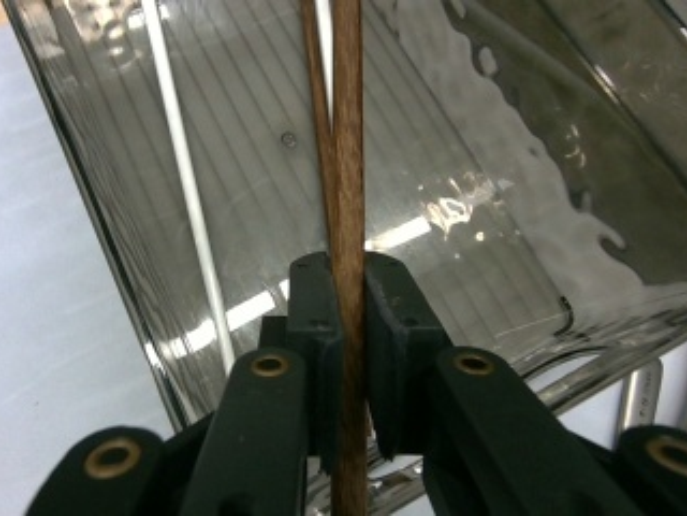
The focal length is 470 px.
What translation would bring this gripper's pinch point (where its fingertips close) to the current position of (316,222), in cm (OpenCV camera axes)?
(-1.2, -2.3, 8.5)

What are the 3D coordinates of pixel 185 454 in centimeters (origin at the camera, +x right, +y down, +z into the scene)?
(-2.2, 2.7, 6.3)

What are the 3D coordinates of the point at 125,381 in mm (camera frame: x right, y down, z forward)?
(-84, 47, 172)

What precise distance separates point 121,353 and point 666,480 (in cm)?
17.2

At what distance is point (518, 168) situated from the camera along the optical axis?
7.73 inches

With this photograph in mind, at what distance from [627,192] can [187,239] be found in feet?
0.523

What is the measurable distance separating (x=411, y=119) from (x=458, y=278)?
0.077 metres

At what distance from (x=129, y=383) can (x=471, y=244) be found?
151mm

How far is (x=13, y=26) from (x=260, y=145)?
0.327ft

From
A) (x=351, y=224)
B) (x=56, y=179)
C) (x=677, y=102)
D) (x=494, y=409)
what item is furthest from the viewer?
(x=56, y=179)

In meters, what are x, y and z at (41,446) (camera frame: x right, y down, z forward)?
(-0.111, 0.069, 0.161)

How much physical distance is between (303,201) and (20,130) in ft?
0.427

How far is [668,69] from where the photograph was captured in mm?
164

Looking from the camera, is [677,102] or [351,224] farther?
[677,102]

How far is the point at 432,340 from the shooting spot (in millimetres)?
78

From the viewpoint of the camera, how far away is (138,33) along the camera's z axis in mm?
214

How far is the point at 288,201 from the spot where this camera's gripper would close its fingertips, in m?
0.095

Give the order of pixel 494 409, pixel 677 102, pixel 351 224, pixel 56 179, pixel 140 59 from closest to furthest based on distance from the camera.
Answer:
pixel 494 409 → pixel 351 224 → pixel 677 102 → pixel 56 179 → pixel 140 59

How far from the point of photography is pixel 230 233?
0.192 m

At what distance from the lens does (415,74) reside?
228 mm

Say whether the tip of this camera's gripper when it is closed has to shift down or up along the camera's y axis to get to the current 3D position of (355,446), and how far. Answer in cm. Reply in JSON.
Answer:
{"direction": "down", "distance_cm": 2.9}

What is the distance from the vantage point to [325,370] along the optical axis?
0.078 meters

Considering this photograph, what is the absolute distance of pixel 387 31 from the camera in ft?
0.763

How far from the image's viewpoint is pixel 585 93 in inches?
6.13

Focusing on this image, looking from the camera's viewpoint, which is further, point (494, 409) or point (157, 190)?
point (157, 190)

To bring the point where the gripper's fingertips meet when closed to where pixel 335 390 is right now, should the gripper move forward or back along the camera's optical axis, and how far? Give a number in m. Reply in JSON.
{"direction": "back", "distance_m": 0.034}

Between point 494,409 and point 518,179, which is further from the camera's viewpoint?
point 518,179
